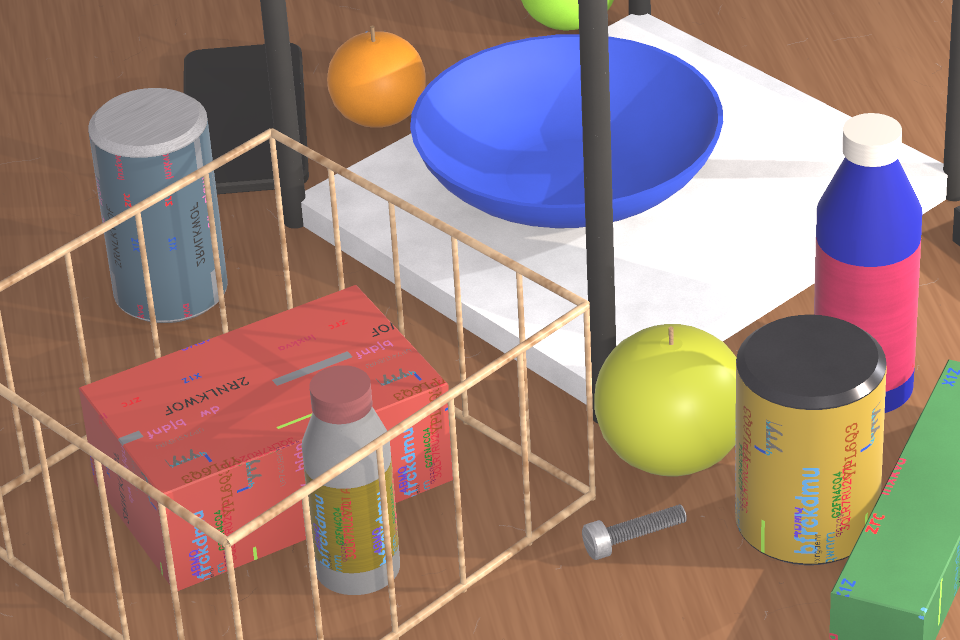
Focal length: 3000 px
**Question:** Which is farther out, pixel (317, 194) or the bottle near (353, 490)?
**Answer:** Pixel (317, 194).

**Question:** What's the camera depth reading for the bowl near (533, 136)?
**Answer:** 1.80 m.

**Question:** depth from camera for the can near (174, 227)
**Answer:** 1.67 m.

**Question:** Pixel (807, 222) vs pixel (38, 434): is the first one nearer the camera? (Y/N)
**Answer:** N.

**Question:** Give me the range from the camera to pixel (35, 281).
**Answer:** 1.75 m.

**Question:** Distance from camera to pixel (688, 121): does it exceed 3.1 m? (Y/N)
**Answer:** N.

